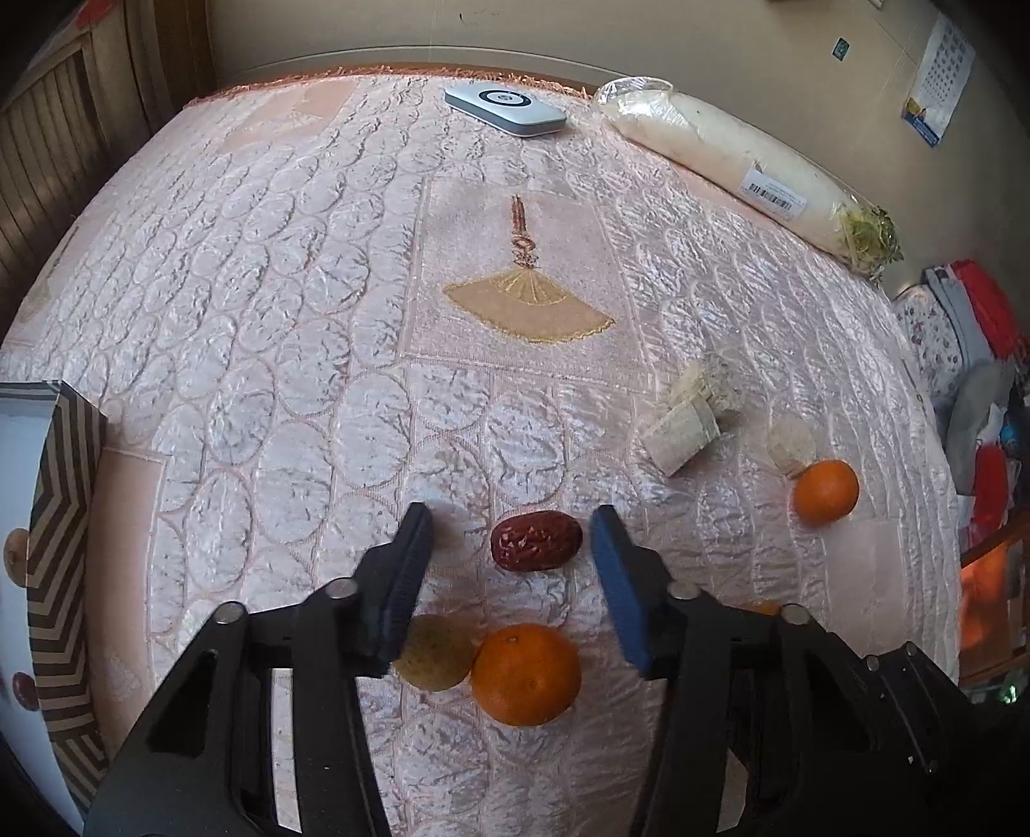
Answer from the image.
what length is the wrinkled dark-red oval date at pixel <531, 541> roughly 29 millimeters
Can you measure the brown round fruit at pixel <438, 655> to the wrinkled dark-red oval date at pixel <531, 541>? roughly 43 millimeters
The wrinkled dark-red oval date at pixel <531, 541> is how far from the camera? roughly 114 millimeters
